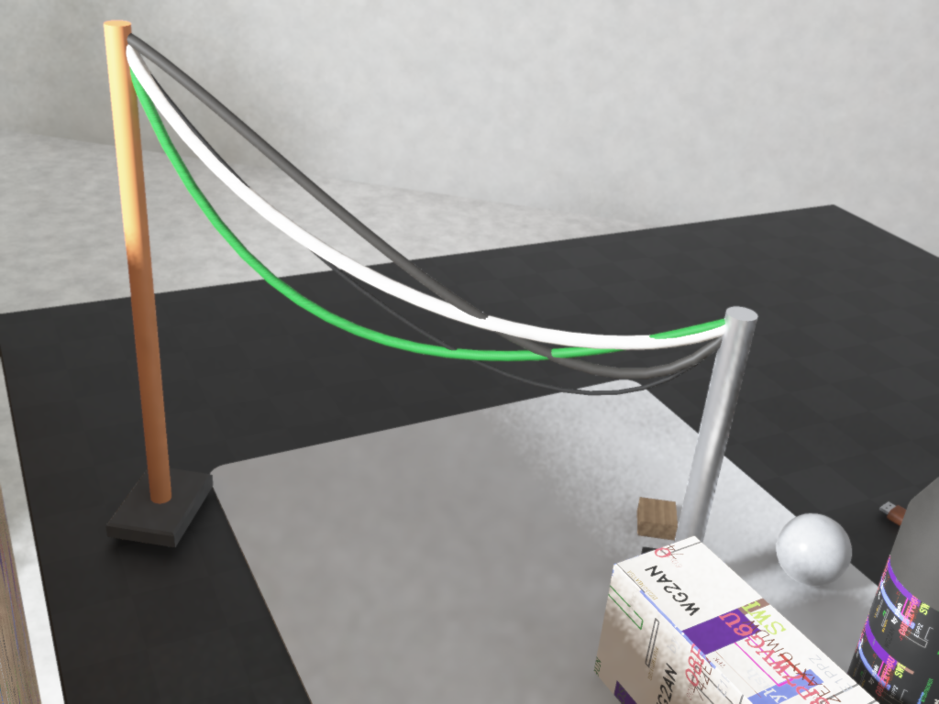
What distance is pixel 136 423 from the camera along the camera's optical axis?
3.079 feet

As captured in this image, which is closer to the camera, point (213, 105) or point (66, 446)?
point (213, 105)

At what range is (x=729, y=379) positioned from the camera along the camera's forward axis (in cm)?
68.4

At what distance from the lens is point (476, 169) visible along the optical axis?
147.84 inches

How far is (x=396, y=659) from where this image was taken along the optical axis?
0.710 m

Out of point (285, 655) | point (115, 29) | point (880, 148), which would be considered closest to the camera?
point (115, 29)

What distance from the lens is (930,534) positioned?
1.865ft

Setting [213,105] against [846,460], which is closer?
[213,105]

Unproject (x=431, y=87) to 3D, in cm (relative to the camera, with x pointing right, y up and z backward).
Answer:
(-13.6, 94.8, -364.4)

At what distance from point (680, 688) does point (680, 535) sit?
0.495 feet

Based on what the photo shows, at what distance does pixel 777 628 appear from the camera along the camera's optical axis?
2.047 feet

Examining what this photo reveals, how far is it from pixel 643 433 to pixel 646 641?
35.6 cm

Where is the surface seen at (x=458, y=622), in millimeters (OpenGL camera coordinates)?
(-8, -199, -745)

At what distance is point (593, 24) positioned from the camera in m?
3.428

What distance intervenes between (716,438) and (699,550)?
0.079 m

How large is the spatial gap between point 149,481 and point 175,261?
2430mm

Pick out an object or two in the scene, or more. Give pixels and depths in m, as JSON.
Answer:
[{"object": "ball", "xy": [813, 550], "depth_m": 0.778}]

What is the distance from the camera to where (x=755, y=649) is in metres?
0.607
